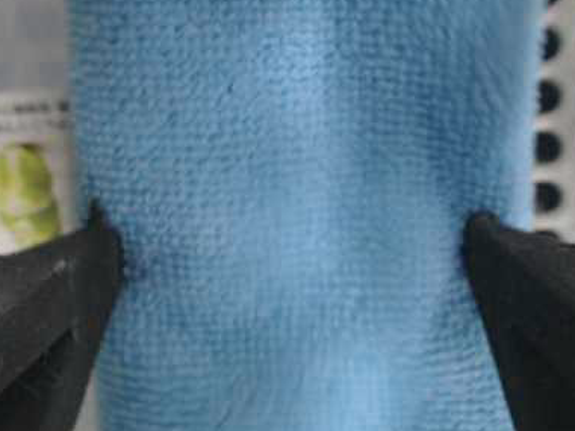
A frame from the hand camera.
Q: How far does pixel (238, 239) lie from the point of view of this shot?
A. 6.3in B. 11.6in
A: A. 6.3in
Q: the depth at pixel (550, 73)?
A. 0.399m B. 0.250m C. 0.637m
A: B. 0.250m
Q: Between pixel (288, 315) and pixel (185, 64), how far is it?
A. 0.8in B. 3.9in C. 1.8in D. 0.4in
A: C. 1.8in
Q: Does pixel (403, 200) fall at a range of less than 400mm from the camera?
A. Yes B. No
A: A. Yes
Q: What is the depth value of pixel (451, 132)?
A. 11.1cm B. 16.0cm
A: B. 16.0cm
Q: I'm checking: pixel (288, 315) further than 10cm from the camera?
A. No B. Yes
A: B. Yes
